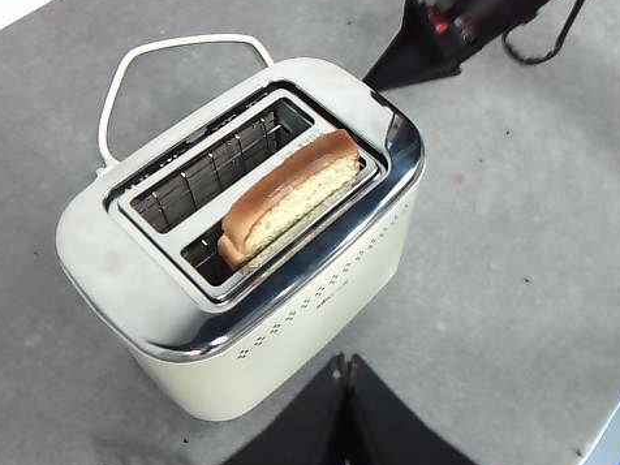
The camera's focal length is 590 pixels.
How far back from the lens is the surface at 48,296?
~563 mm
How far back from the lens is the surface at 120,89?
~687 mm
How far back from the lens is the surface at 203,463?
~484 mm
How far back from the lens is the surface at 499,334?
~535 mm
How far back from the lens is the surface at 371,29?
~736 mm
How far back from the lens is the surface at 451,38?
~587 mm
